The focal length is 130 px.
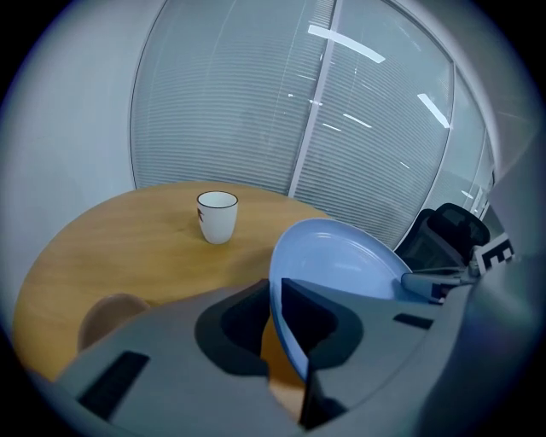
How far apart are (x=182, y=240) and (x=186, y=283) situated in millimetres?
106

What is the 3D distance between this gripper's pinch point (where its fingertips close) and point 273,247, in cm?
17.3

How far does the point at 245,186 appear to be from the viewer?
59.5cm

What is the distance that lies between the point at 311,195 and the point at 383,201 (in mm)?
492

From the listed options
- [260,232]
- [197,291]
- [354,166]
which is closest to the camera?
[197,291]

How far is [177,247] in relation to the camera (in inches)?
8.47

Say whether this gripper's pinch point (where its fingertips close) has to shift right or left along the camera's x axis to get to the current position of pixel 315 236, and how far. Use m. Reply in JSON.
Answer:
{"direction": "right", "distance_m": 0.055}

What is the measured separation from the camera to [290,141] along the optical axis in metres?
0.538

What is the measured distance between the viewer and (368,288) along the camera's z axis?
0.523 ft

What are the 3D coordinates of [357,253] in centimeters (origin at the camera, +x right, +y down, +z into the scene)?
(14.1, 6.0, 19.1)

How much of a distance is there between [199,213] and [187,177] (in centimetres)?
55.5

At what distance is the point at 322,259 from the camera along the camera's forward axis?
0.172 meters

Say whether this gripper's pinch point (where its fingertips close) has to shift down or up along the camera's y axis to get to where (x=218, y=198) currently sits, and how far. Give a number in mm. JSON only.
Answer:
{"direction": "up", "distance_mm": 96}

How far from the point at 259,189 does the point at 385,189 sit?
0.741 m

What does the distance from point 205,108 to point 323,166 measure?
62.5 centimetres

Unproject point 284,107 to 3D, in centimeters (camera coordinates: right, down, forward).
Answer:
(4.8, -48.3, 45.9)

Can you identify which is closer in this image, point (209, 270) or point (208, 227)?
point (209, 270)

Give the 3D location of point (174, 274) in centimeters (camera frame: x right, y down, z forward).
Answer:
(-16.2, 9.1, 17.0)

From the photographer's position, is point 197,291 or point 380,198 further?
point 380,198

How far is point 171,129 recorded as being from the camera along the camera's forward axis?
1.526 feet

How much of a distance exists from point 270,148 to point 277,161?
70mm

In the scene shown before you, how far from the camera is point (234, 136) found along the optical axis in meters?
0.518

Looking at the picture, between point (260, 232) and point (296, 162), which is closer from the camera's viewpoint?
point (260, 232)

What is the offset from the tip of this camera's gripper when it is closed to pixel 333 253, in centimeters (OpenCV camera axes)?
(8.4, 0.1, 7.3)

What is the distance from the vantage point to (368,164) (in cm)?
56.3

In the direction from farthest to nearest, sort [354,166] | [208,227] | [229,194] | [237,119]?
[354,166]
[237,119]
[229,194]
[208,227]

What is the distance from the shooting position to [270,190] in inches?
26.06
